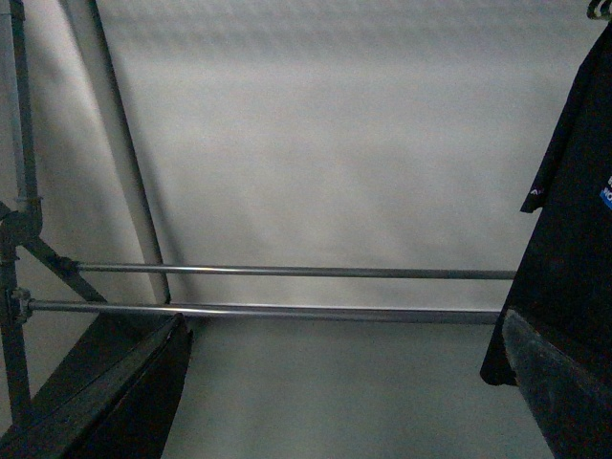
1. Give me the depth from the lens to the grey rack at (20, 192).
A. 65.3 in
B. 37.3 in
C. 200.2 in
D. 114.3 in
B
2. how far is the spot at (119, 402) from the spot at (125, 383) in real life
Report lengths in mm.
4 mm.
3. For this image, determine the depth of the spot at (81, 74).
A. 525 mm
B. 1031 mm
B
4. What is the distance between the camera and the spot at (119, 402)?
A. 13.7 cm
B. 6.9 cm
B
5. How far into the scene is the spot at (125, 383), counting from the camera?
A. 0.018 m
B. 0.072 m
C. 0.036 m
B
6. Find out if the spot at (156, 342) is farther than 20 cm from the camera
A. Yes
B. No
B
